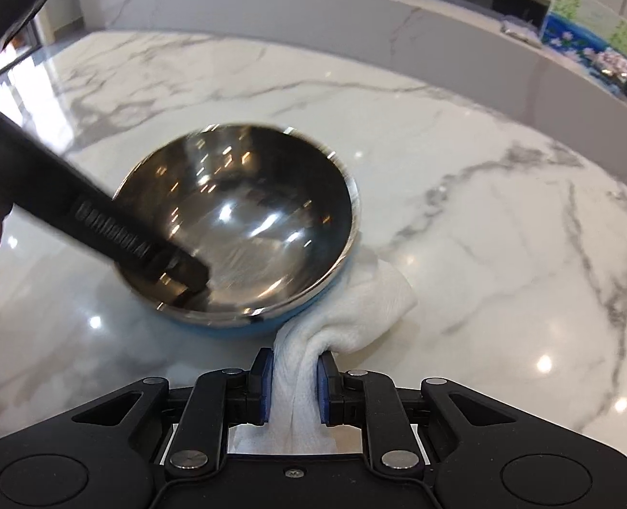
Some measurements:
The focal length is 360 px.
[request] Camera distance of the surface at (308, 334)?
[reply] 5.3in
[request] Estimate depth: the surface at (542, 23).
[reply] 39.3in
[request] For the surface at (587, 389) and the surface at (377, 314), whose distance to the camera is larger?
[reply] the surface at (587, 389)
[request] Say whether the surface at (296, 17) sits closer to the lens than the surface at (181, 165) does.
[reply] no
